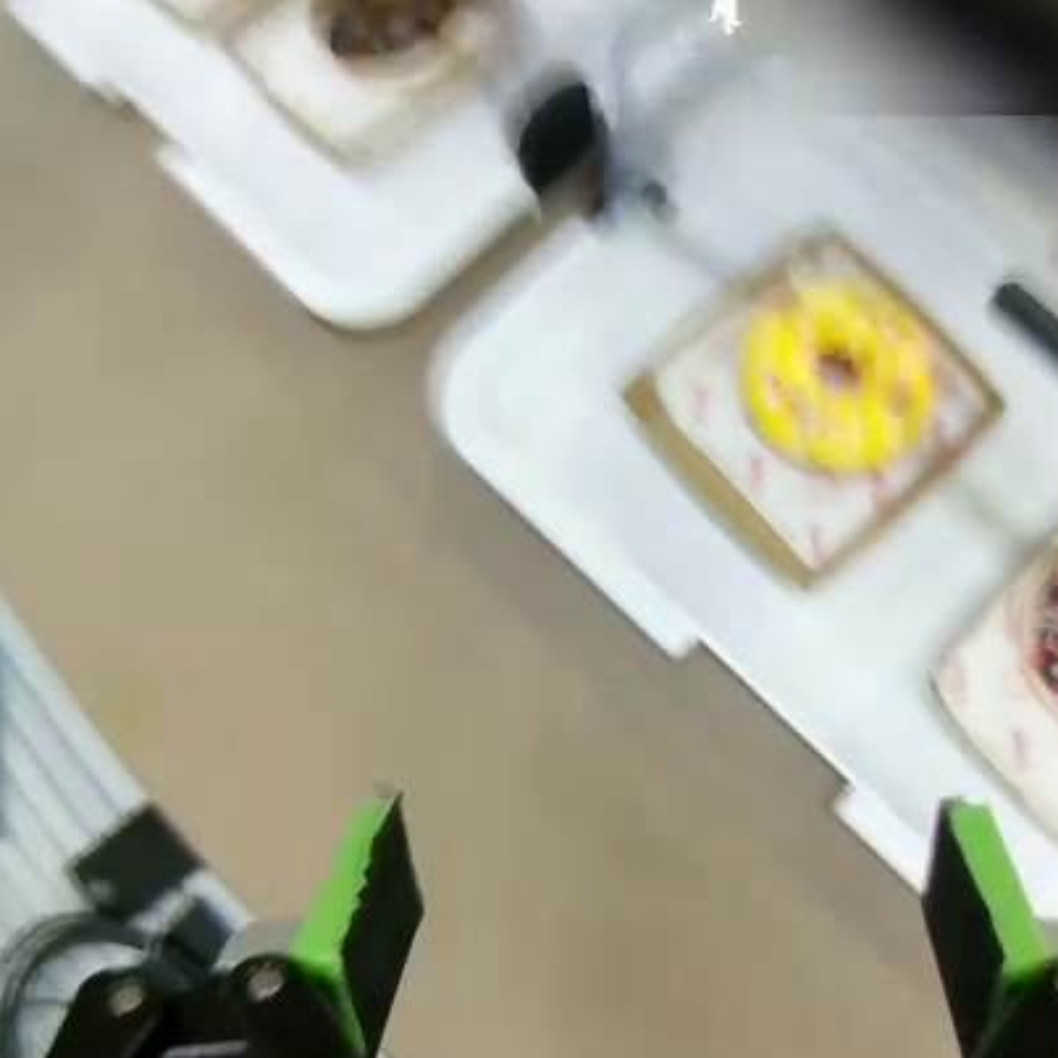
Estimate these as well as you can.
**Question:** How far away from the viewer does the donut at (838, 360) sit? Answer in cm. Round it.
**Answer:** 44 centimetres

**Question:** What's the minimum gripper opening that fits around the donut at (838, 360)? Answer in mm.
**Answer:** 91 millimetres

